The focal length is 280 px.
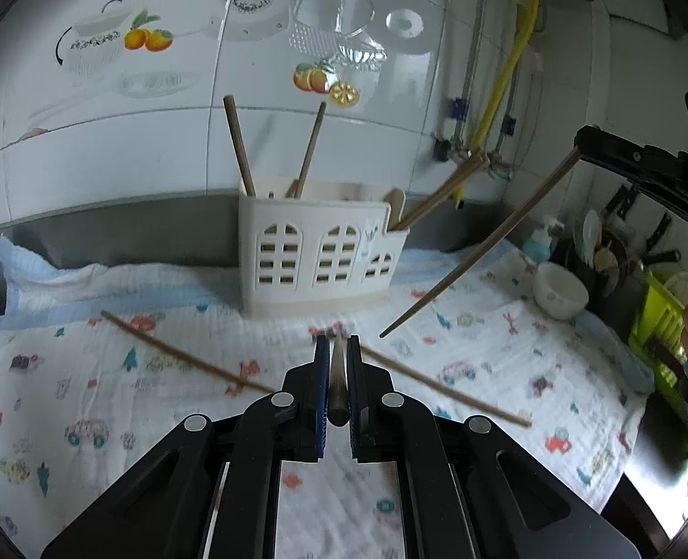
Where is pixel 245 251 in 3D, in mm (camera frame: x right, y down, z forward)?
(-95, -27, 262)

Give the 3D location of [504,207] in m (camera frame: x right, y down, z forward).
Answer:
(0.400, -0.177, 0.609)

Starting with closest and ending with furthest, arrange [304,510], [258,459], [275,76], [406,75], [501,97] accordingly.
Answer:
1. [258,459]
2. [304,510]
3. [275,76]
4. [406,75]
5. [501,97]

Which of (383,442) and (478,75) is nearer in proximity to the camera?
(383,442)

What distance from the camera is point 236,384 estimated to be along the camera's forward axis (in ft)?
0.753

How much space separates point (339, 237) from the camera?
28.2cm

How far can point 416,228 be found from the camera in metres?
0.496

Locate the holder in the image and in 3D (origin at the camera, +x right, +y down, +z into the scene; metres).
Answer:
(318, 250), at (-0.026, -0.029, 0.282)

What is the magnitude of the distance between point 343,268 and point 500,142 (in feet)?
1.436

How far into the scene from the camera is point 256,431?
0.066 meters

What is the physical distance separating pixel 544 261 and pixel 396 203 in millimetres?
380

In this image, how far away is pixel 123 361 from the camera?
0.208 m

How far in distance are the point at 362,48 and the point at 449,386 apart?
441 millimetres

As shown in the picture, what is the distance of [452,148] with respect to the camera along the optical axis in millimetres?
425

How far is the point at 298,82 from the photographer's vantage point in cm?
29.4

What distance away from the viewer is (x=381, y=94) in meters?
0.350

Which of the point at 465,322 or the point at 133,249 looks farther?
the point at 465,322

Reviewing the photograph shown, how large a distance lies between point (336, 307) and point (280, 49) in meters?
0.333

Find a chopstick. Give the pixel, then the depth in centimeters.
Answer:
[338,383], 9.9 centimeters
